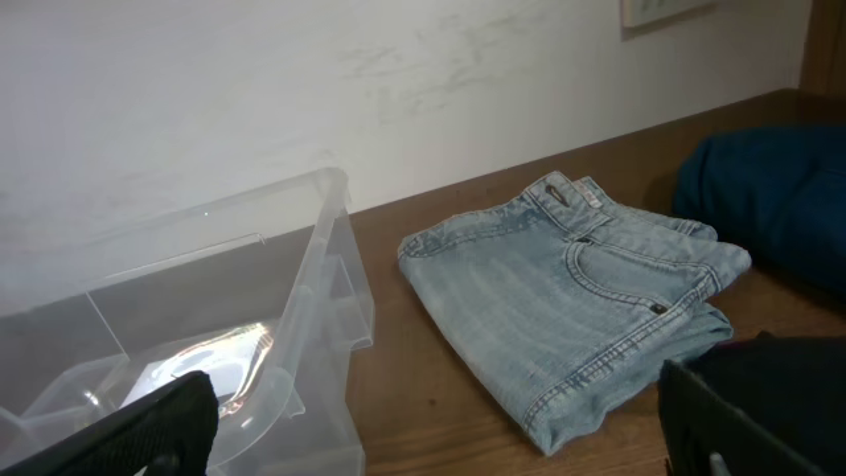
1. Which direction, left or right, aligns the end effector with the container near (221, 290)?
left
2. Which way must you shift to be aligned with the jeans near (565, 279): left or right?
right
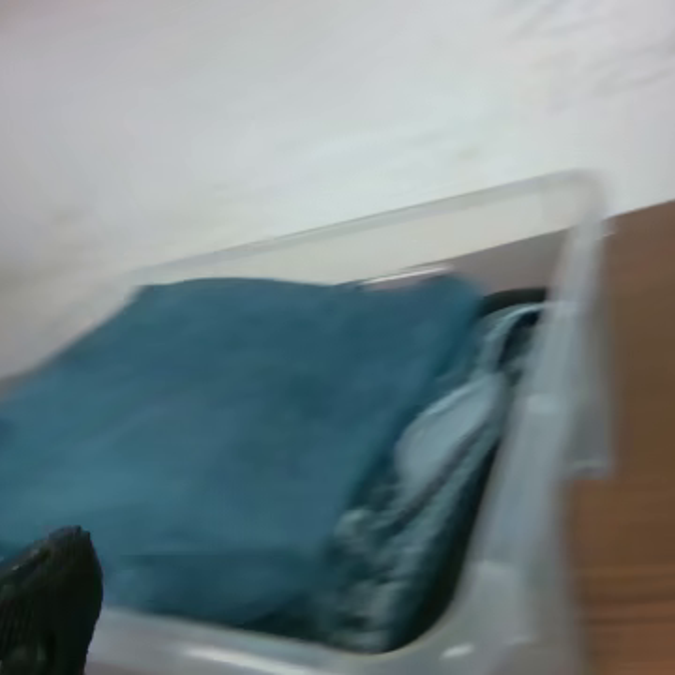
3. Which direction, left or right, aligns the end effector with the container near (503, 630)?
right
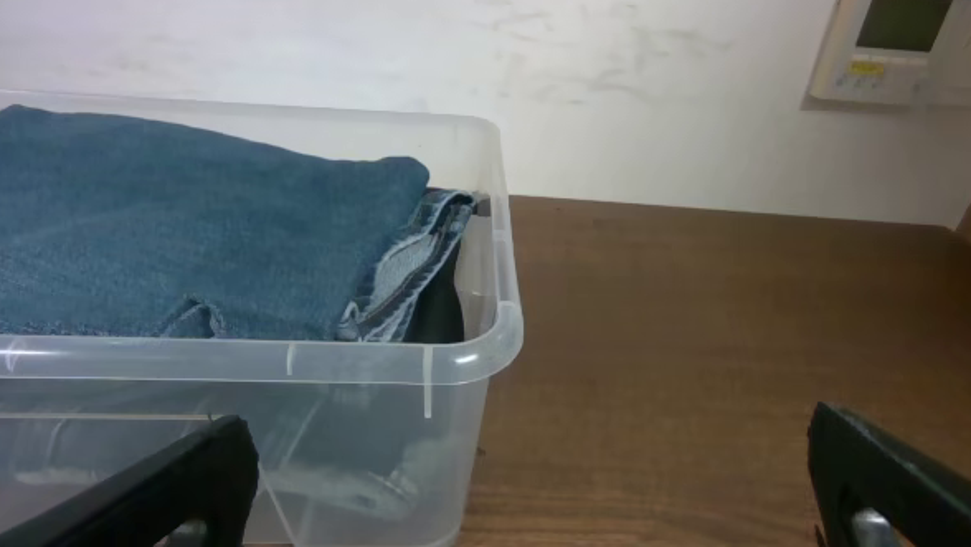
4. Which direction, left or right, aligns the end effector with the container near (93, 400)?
left
